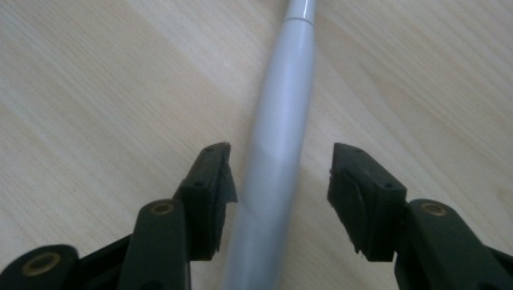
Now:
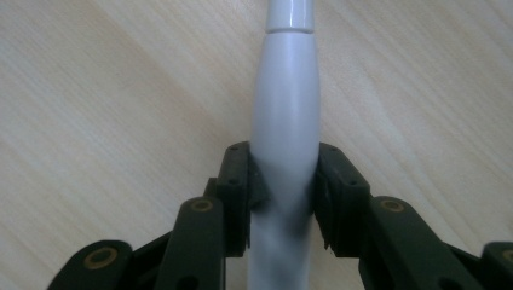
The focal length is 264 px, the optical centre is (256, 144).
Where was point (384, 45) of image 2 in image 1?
[380, 51]
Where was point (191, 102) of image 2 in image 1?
[224, 95]
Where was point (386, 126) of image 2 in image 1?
[390, 115]
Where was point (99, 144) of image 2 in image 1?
[134, 134]
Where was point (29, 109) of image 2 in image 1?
[68, 102]
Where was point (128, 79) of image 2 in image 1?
[167, 76]
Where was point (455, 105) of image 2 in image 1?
[441, 98]
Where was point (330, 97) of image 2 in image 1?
[342, 91]
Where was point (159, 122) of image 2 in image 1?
[193, 114]
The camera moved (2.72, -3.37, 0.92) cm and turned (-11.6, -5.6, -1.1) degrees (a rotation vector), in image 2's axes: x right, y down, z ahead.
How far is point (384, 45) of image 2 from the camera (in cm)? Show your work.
Same point in image 1: (380, 51)
Lens distortion: small
With the camera's turn undone = (380, 51) rotated by (11.6, 5.6, 1.1) degrees = (431, -19)
Disparity in y = -19 - 45 = -64 px
Pixels from centre = -19 - 144 = -163 px
Depth = (focal length × move down - pixels from centre × move ahead) / disparity = (264 × (-3.37) - (-163) × 0.92) / (-64) = (-889.68 - (-149.96)) / (-64) = -739.72 / (-64) = 11.6 cm
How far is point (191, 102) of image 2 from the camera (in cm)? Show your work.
Same point in image 1: (224, 95)
Lens distortion: small
With the camera's turn undone = (224, 95) rotated by (11.6, 5.6, 1.1) degrees = (250, 37)
Disparity in y = 37 - 102 = -65 px
Pixels from centre = 37 - 144 = -107 px
Depth = (focal length × move down - pixels from centre × move ahead) / disparity = (264 × (-3.37) - (-107) × 0.92) / (-65) = (-889.68 - (-98.44)) / (-65) = -791.24 / (-65) = 12.2 cm
